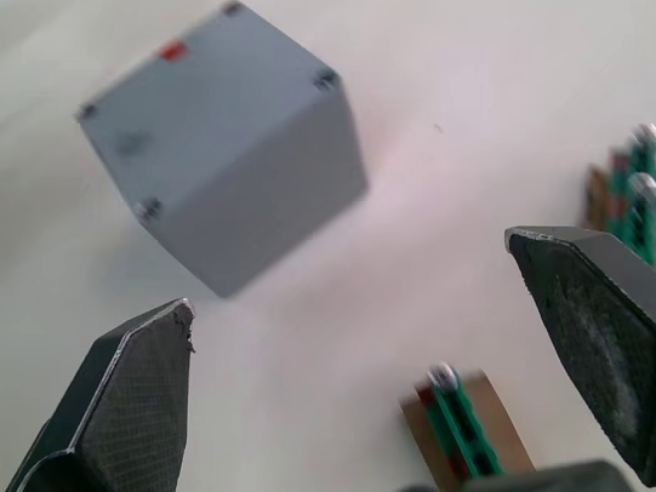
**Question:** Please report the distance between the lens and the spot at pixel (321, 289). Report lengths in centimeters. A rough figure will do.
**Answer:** ~16 cm.

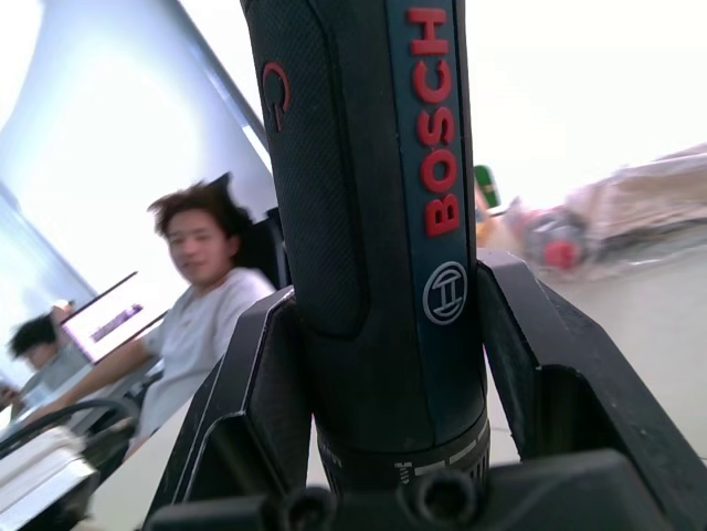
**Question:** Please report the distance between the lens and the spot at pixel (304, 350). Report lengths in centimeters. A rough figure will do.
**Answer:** ~8 cm.

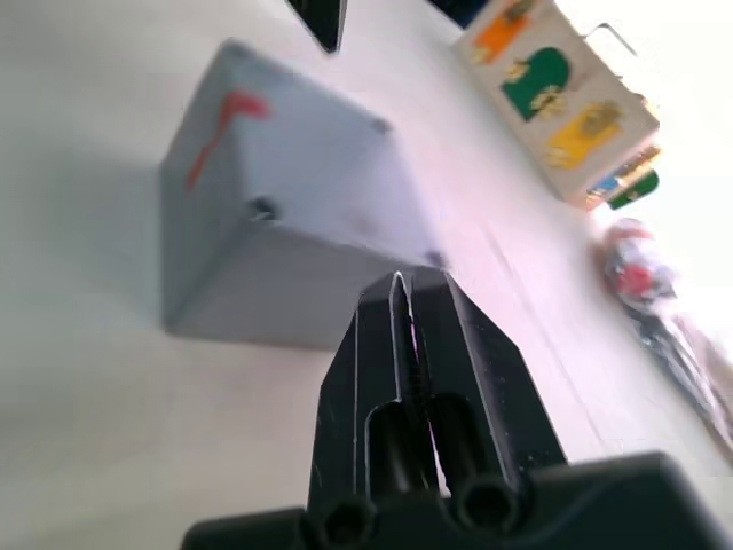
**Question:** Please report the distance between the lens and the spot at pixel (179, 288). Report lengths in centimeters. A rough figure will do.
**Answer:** ~12 cm.

